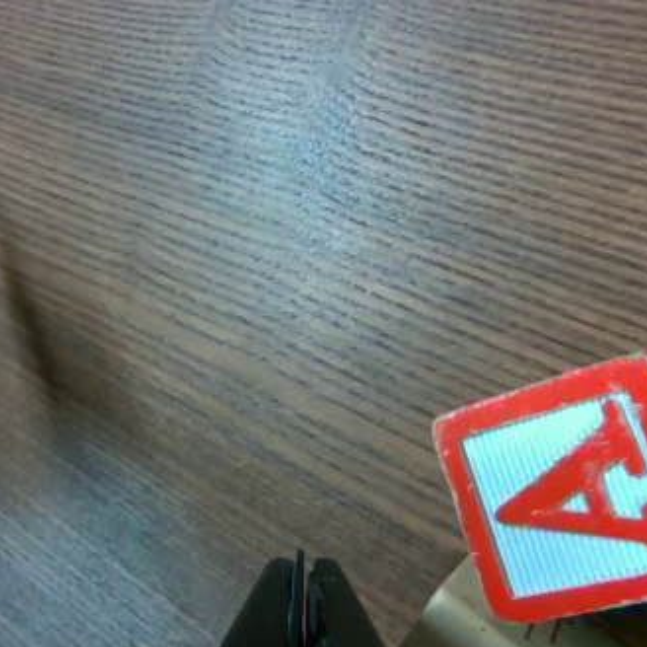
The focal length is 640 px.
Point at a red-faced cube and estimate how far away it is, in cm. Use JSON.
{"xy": [592, 535], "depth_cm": 8.1}
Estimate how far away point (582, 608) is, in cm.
8.1
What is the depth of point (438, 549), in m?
0.120
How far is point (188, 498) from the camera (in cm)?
14.8
